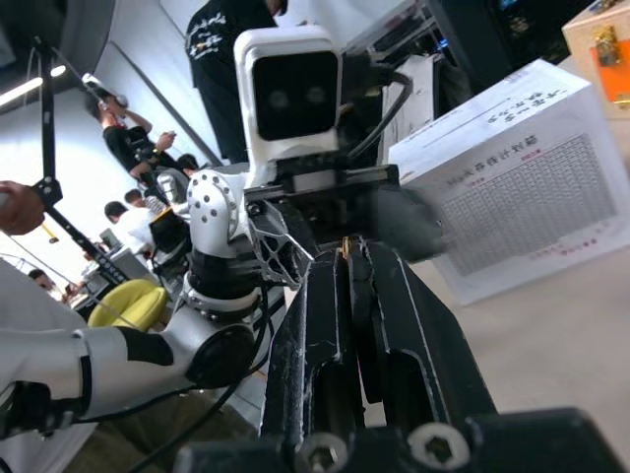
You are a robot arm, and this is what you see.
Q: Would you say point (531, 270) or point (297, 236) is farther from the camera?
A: point (531, 270)
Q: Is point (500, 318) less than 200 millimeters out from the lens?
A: no
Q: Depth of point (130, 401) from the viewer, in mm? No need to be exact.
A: ~317 millimeters
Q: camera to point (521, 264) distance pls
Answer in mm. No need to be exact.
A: ~325 millimeters
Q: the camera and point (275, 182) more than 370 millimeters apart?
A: no
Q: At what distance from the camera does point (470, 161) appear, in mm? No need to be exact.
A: ~303 millimeters
